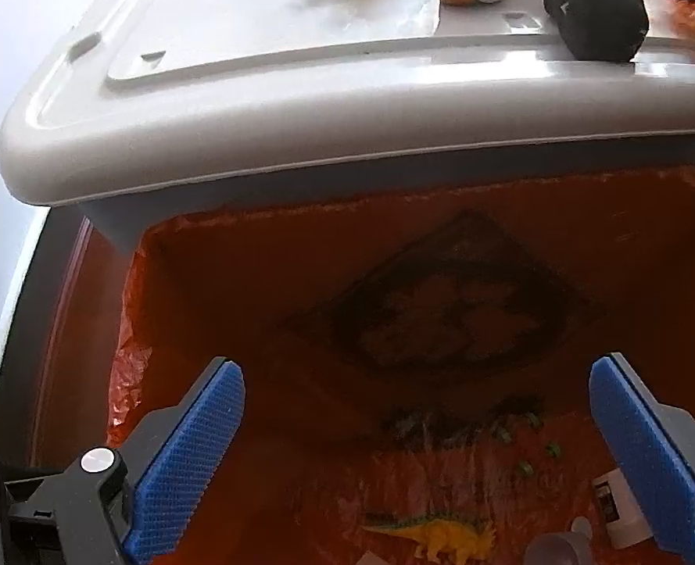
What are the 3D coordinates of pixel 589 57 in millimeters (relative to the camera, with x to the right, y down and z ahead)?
(120, -113, 202)

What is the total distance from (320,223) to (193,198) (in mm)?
69

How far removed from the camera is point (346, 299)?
294mm

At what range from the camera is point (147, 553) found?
0.215 feet

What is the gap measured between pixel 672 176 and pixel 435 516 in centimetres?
34.1

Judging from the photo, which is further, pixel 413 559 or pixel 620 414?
pixel 413 559

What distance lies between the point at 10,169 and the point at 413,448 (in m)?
0.40

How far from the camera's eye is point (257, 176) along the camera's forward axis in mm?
231

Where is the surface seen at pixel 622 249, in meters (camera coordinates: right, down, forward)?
(0.171, -0.018, 0.265)

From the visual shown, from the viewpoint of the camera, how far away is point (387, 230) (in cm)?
25.1

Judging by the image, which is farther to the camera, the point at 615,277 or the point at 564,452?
the point at 564,452

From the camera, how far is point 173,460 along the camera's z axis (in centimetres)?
8.3

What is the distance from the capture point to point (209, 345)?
269mm

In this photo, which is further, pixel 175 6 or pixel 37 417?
pixel 37 417

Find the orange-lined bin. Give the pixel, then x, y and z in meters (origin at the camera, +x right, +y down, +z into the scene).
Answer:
(229, 276), at (-0.067, -0.003, 0.267)

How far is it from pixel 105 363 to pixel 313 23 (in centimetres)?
48.7

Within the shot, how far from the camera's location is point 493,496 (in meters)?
0.40

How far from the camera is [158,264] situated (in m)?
0.24
